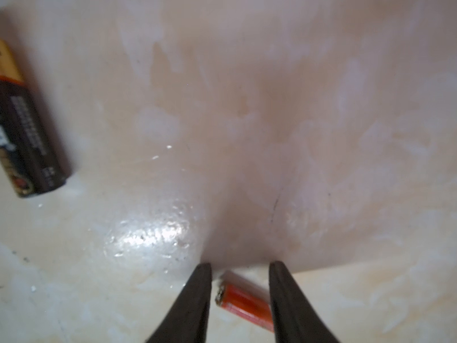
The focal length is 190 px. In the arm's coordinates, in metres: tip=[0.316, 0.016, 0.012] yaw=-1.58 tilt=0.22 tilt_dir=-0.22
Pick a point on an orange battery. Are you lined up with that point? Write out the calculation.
Orange battery: pixel (244, 303)
Going straight down, the gripper lands at: (238, 273)
Error right in the picture ≈ 0.002 m
Error up in the picture ≈ -0.013 m
Picture right, in the arm's axes = (cos(yaw), sin(yaw)) = (cos(-1.58), sin(-1.58)) = (-0.009, -1.000)
Picture up, in the arm's axes = (-sin(yaw), cos(yaw)) = (1.000, -0.009)
Move = error right * picture right + error up * picture up = 0.002 * (-0.009, -1.000) + (-0.013) * (1.000, -0.009) = (-0.013, -0.002) m
Goal = tip + move = (0.316, 0.016) + (-0.013, -0.002) = (0.303, 0.014) m
Length of the move = sqrt((-0.013)^2 + (-0.002)^2) = 0.013 m
Lined up (within 0.02 m)? 0.013 < 0.02, so yes
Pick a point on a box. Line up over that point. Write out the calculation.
Box: pixel (12, 119)
Going straight down, the gripper lands at: (238, 273)
Error right in the picture ≈ -0.078 m
Error up in the picture ≈ 0.071 m
Picture right, in the arm's axes = (cos(yaw), sin(yaw)) = (cos(-1.58), sin(-1.58)) = (-0.009, -1.000)
Picture up, in the arm's axes = (-sin(yaw), cos(yaw)) = (1.000, -0.009)
Move = error right * picture right + error up * picture up = -0.078 * (-0.009, -1.000) + 0.071 * (1.000, -0.009) = (0.072, 0.077) m
Goal = tip + move = (0.316, 0.016) + (0.072, 0.077) = (0.388, 0.093) m
Length of the move = sqrt(0.072^2 + 0.077^2) = 0.105 m
Lined up before moving (within 0.02 m)? 0.105 >= 0.02, so no
